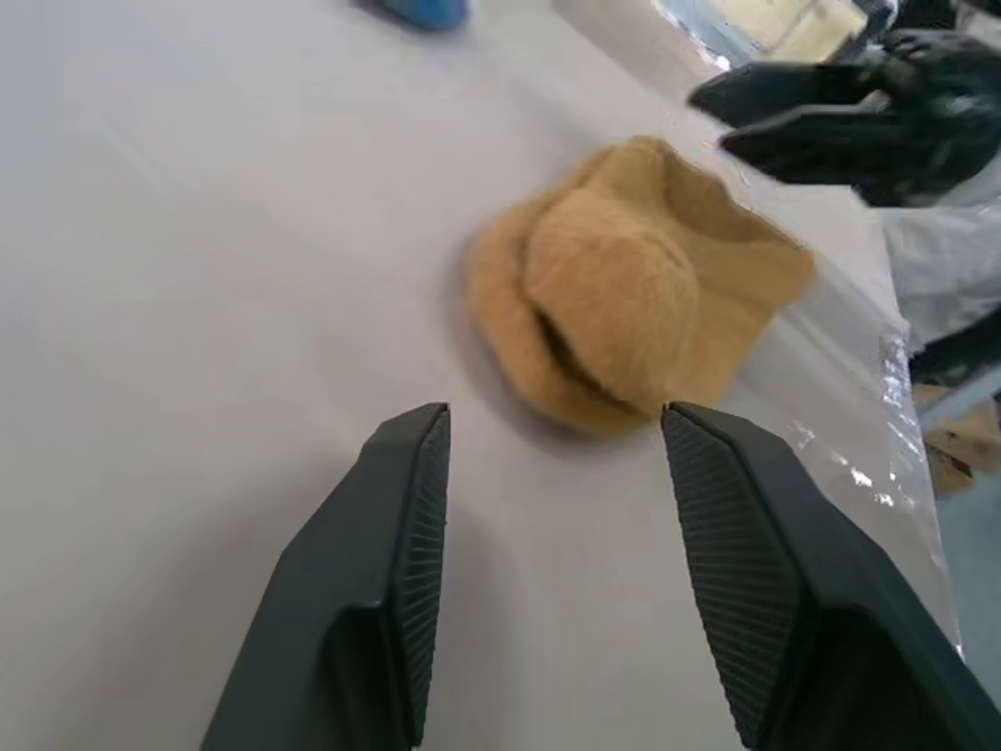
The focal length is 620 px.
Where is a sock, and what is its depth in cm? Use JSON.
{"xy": [626, 291], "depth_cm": 14.3}
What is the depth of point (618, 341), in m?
0.141
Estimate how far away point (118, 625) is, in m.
0.083
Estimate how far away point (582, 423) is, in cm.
14.6
